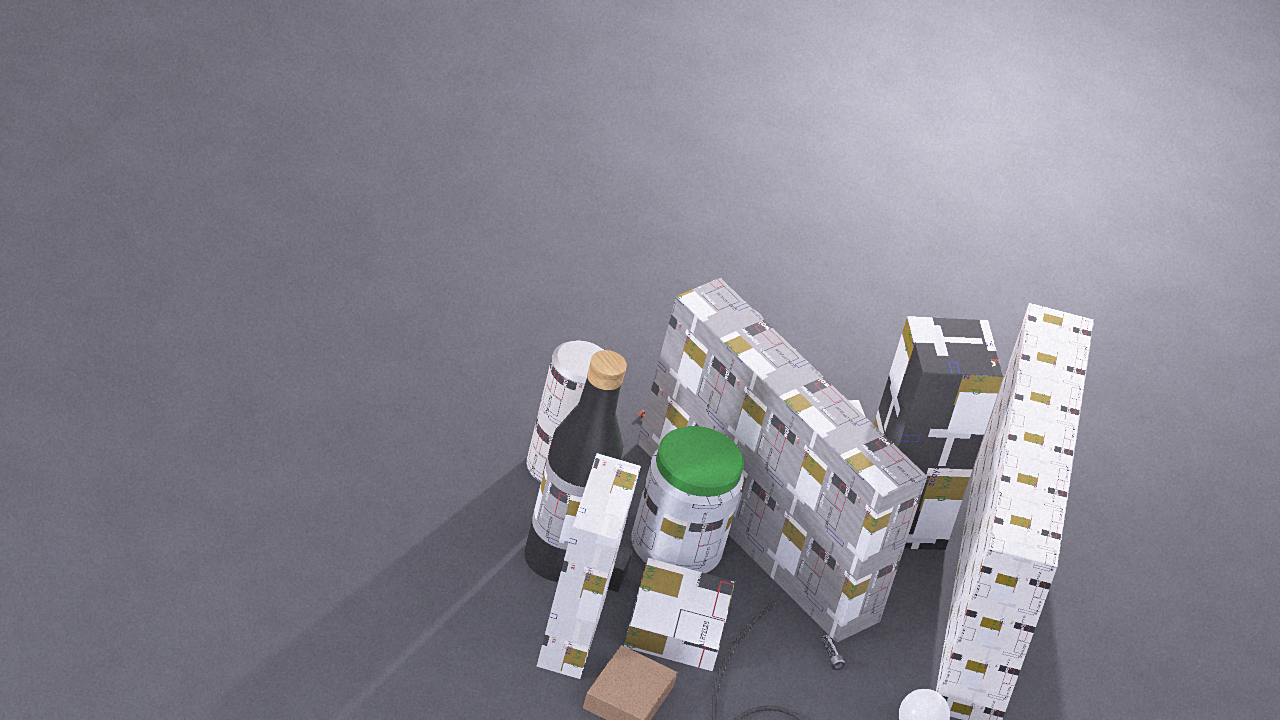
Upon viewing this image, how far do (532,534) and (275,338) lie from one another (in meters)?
0.329

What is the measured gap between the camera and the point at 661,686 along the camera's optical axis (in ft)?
12.919

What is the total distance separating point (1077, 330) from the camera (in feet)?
13.429

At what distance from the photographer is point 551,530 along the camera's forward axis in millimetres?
3997

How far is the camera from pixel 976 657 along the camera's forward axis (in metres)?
3.954

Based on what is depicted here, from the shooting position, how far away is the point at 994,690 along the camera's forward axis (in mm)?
3976

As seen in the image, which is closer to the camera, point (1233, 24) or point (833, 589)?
point (833, 589)

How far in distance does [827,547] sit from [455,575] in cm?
31.6

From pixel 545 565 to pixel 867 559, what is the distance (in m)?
0.275

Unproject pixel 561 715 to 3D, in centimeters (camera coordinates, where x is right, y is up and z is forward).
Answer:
(-6.5, -29.4, 392.0)

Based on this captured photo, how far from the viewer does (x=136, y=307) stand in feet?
13.719

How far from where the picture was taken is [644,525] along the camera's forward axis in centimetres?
404.5

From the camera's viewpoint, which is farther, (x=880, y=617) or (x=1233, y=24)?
(x=1233, y=24)

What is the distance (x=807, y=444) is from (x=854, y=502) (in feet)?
0.217

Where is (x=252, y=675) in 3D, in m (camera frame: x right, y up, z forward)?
(-0.318, -0.259, 3.886)

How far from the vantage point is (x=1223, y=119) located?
468.1cm

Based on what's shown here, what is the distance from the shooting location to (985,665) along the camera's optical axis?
3.959 m

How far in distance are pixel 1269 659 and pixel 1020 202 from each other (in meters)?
0.600

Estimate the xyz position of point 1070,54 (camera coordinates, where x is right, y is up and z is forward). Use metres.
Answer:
(0.428, 0.304, 4.710)

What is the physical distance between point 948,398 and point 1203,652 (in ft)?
1.096
